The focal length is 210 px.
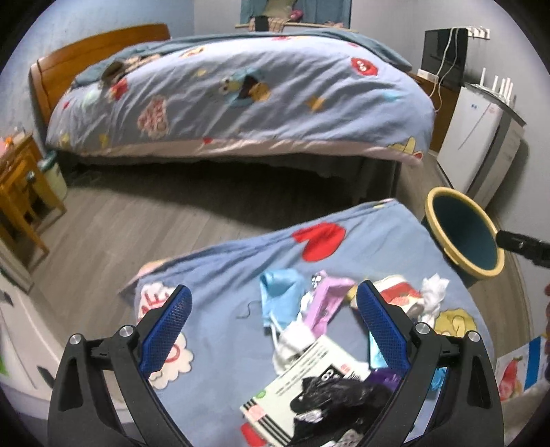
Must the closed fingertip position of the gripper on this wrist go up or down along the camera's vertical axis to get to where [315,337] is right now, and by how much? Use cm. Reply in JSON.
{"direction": "down", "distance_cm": 8.6}

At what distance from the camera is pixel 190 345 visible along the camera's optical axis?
217 millimetres

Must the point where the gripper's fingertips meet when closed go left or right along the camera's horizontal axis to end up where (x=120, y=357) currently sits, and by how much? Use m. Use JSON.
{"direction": "left", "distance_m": 0.052}

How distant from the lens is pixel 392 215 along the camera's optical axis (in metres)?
0.37

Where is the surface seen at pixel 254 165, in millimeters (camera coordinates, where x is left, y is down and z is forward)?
(89, -263, 869)

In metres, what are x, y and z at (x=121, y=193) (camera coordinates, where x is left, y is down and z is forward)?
(0.700, -0.153, 0.773)

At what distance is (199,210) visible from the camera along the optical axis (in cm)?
69.9

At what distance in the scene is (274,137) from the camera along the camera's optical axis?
494 millimetres

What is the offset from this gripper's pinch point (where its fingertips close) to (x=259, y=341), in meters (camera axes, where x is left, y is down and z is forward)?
(0.019, 0.105, 0.102)

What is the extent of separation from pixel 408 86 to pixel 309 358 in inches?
22.36

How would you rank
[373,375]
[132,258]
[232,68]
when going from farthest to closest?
[132,258]
[232,68]
[373,375]

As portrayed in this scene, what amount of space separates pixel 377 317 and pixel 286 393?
0.16 m

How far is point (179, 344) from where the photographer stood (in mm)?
215

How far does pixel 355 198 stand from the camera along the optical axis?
27.41 inches

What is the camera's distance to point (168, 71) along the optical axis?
48.7 cm

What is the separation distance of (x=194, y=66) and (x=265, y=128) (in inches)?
12.68

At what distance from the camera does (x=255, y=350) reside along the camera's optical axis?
0.23 m

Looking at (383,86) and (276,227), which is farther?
(276,227)

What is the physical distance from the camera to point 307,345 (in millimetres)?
199

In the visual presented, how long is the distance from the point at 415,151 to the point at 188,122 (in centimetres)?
60.9

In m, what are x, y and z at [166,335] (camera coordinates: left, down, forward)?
(0.047, 0.047, 0.073)

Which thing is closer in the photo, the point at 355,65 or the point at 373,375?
the point at 373,375

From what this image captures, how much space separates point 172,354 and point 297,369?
0.499 feet

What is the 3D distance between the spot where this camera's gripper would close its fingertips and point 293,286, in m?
0.13

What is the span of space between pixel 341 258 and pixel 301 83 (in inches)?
16.58

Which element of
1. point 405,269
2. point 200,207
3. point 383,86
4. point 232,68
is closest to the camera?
point 405,269

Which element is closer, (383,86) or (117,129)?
(383,86)
